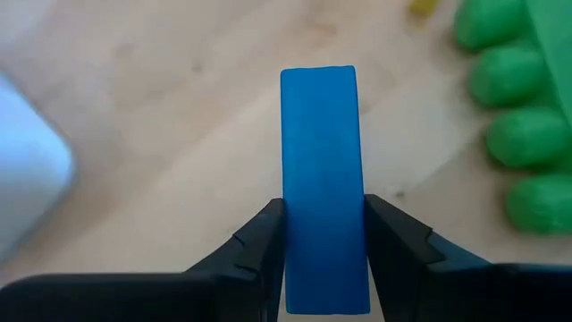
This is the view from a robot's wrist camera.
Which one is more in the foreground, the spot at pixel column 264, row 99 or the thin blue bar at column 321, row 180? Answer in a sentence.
In this photo, of the spot at pixel column 264, row 99 and the thin blue bar at column 321, row 180, the one closer to the camera is the thin blue bar at column 321, row 180.
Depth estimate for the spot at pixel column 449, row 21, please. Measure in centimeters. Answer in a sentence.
The spot at pixel column 449, row 21 is at a depth of 17.0 centimeters.
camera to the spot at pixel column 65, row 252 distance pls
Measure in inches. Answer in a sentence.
From the viewpoint of this photo, the spot at pixel column 65, row 252 is 6.6 inches away.
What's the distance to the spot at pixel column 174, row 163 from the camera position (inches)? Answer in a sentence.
The z-distance from the camera to the spot at pixel column 174, row 163 is 6.7 inches.
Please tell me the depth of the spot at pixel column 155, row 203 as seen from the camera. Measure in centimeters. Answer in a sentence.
From where the picture was taken, the spot at pixel column 155, row 203 is about 16.8 centimeters away.
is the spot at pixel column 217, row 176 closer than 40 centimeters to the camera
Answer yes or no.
yes
